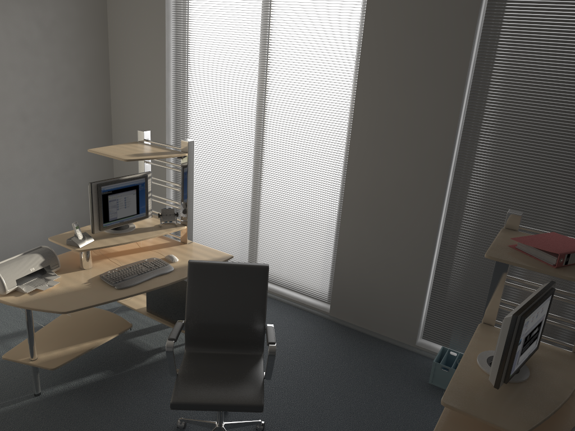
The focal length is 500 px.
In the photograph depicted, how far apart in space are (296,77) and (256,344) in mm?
2236

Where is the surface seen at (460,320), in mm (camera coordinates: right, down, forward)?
(1363, 824, 3919)

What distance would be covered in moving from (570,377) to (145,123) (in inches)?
168

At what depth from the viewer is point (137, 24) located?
483 centimetres

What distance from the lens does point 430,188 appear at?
146 inches

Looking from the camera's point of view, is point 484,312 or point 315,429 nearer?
point 484,312

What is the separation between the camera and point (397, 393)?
11.8 ft

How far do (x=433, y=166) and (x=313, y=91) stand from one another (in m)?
1.17

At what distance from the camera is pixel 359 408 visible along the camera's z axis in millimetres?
3409

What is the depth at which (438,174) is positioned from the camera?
3.65 m

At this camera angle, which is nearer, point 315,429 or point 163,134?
point 315,429

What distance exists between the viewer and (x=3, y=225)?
4.61 metres

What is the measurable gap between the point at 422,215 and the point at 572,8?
1638 mm

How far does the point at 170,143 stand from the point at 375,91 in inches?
90.3

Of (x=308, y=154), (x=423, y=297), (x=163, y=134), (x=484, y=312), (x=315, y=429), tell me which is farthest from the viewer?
(x=163, y=134)

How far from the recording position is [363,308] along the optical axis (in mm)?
4282

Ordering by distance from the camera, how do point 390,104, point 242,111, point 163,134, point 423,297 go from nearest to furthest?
point 390,104 → point 423,297 → point 242,111 → point 163,134

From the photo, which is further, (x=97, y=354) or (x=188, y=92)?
(x=188, y=92)

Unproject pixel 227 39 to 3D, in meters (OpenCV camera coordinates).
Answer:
(-0.53, -1.56, 4.40)

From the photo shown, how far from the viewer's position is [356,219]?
13.5 feet

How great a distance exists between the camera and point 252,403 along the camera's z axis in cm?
260

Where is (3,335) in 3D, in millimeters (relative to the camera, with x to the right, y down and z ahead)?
(-2211, 936, 3871)

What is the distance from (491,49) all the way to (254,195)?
7.66ft
